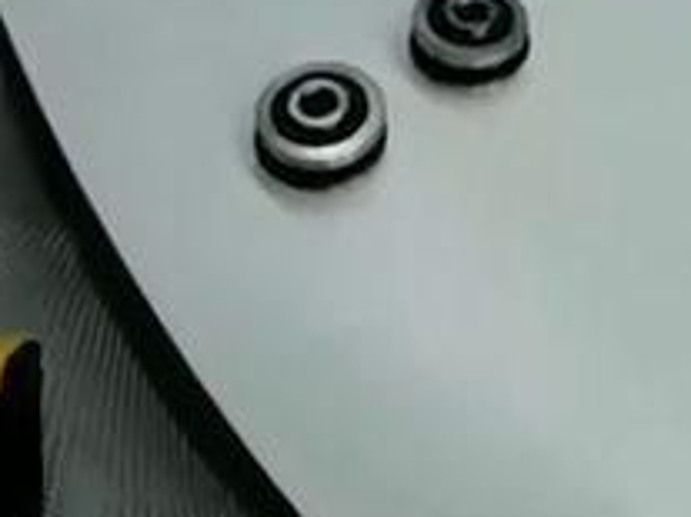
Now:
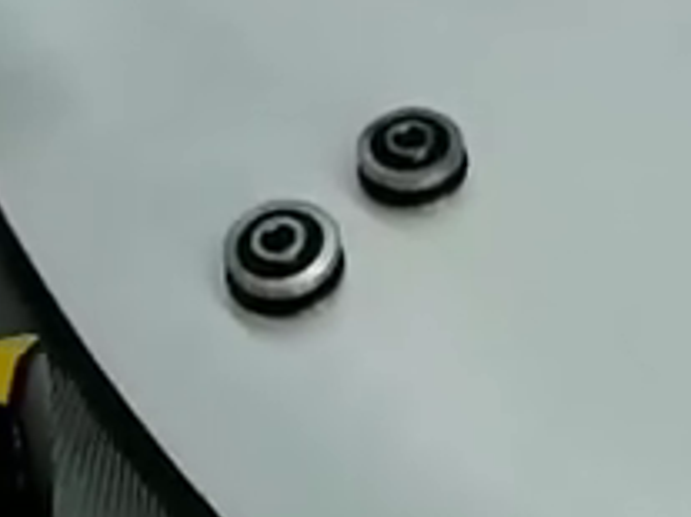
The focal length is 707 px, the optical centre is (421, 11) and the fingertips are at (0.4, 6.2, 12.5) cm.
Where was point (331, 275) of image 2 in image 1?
[371, 150]
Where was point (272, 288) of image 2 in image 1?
[305, 158]
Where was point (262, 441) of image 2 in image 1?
[275, 328]
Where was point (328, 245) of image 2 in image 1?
[372, 116]
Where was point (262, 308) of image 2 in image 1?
[291, 178]
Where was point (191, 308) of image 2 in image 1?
[214, 170]
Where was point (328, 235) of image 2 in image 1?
[373, 105]
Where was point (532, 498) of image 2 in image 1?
[561, 426]
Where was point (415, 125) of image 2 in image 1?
out of view
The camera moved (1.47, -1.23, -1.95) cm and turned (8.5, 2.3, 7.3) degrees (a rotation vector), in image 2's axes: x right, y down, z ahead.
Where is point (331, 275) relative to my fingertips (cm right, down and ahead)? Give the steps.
Match in image 1: (371, 150)
Lens distortion: too large to triangulate
Estimated depth ≈ 23.0 cm
Right of the camera ≈ -3.1 cm
Down from the camera ≈ 9.1 cm
Offset = (right, down, depth) − fingertips = (-3.1, 9.1, 23.0) − (0.4, 6.2, 12.5) = (-3.5, 2.9, 10.5) cm
Is that point where the fingertips would close? no
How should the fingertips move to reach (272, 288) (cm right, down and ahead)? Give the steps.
Match in image 1: (305, 158)
Lens distortion: too large to triangulate
Estimated depth ≈ 22.1 cm
Right of the camera ≈ -5.0 cm
Down from the camera ≈ 9.3 cm
Offset = (right, down, depth) − fingertips = (-5.0, 9.3, 22.1) − (0.4, 6.2, 12.5) = (-5.4, 3.1, 9.6) cm
Is that point where the fingertips would close? no
